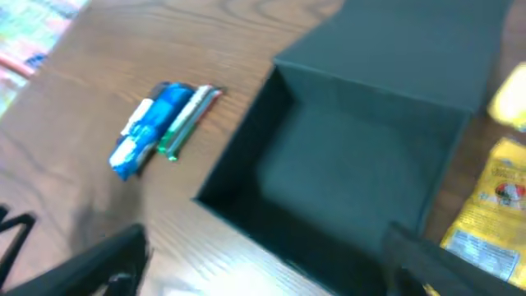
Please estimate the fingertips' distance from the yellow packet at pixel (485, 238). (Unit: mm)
About 225 mm straight-line.

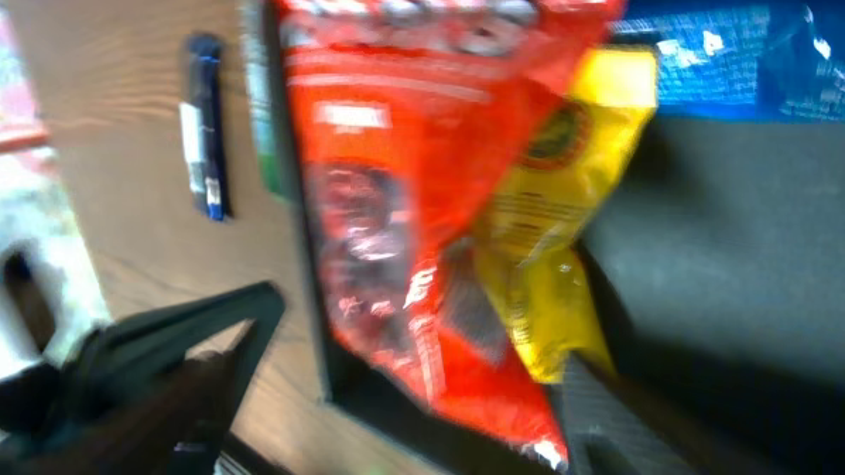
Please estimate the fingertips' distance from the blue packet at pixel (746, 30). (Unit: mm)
About 117 mm straight-line.

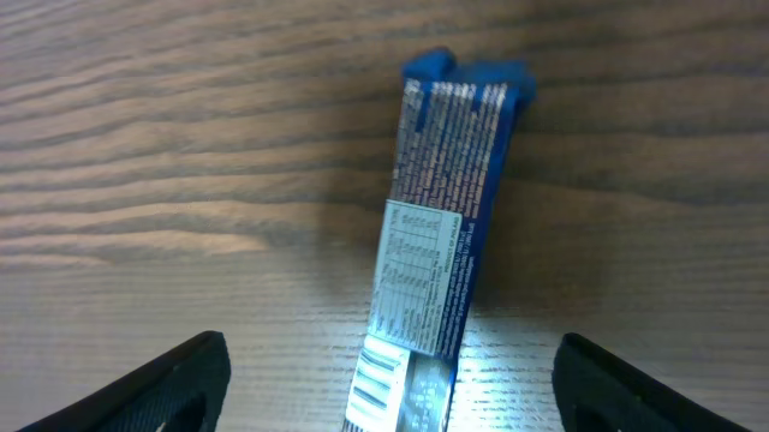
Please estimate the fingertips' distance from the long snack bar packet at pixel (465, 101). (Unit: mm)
About 70 mm straight-line.

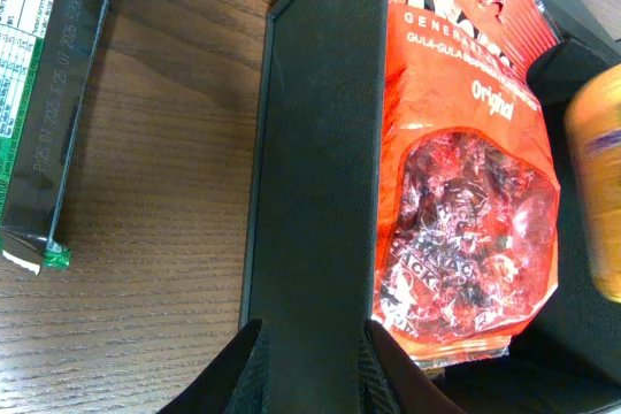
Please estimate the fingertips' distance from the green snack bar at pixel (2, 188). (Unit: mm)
About 101 mm straight-line.

